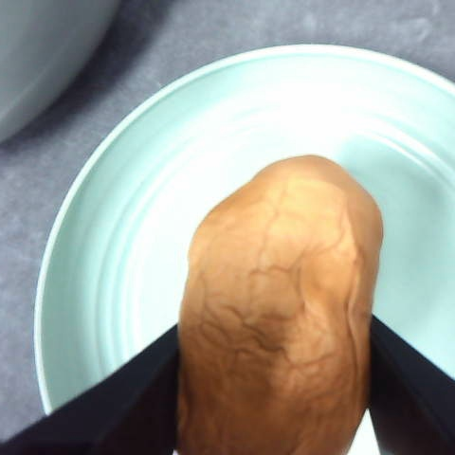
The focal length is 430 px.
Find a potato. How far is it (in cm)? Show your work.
Pixel: (275, 321)
Endpoints: (183, 299), (370, 315)
Size in the image = √((370 - 183)² + (315 - 299)²) = 188 px
Physical size ≈ 4.3 cm
Depth = focal length × physical size / size in the image = 430 × 4.3 / 188 = 9.8 cm
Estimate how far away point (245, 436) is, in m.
0.086
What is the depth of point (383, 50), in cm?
18.7
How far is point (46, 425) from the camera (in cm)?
7.2
